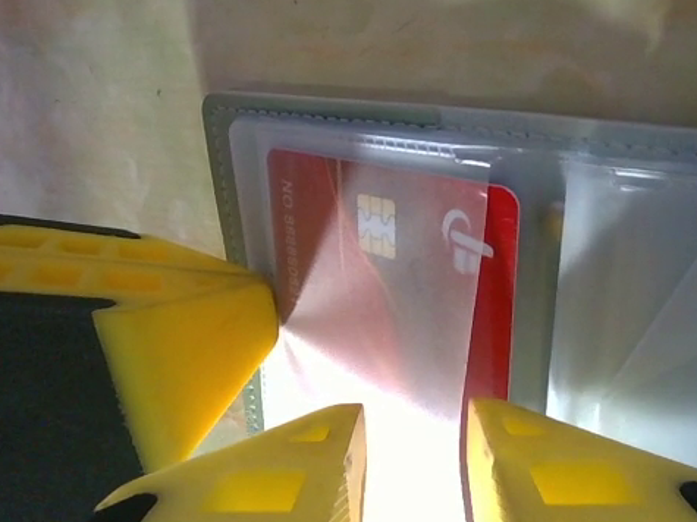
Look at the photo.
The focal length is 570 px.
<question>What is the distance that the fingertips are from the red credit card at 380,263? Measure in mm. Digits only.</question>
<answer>30</answer>
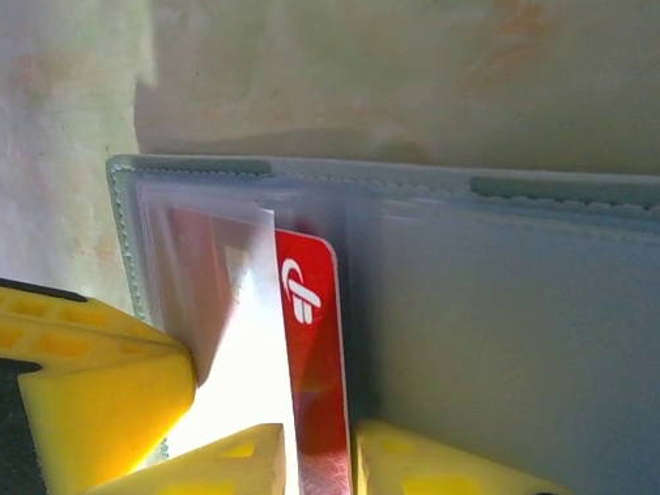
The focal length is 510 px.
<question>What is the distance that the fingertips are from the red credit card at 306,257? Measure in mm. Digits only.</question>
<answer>35</answer>
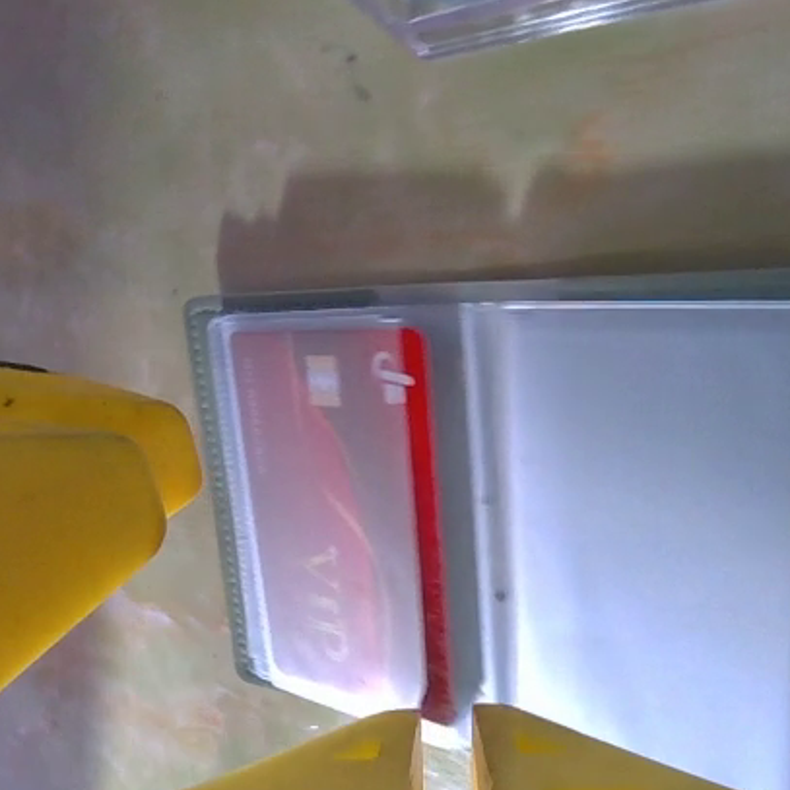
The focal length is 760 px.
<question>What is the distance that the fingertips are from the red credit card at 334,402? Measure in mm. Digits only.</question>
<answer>84</answer>
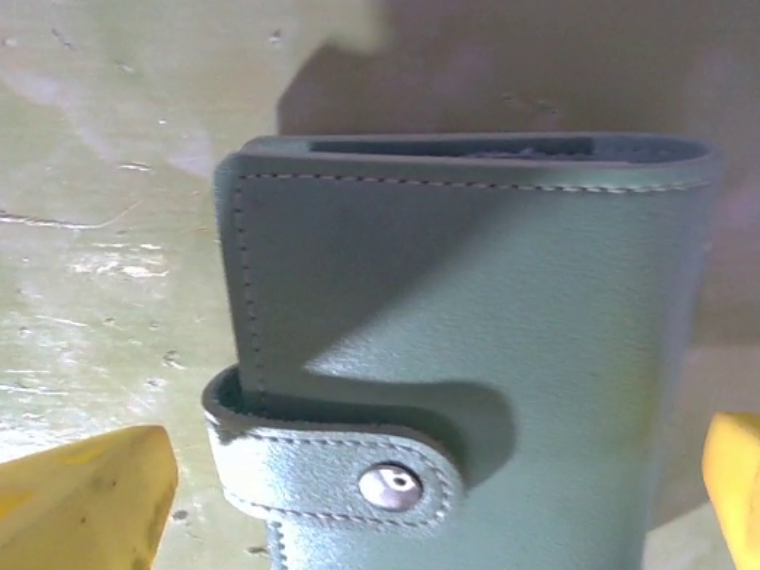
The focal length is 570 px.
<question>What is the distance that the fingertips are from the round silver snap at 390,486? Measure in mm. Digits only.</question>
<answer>18</answer>
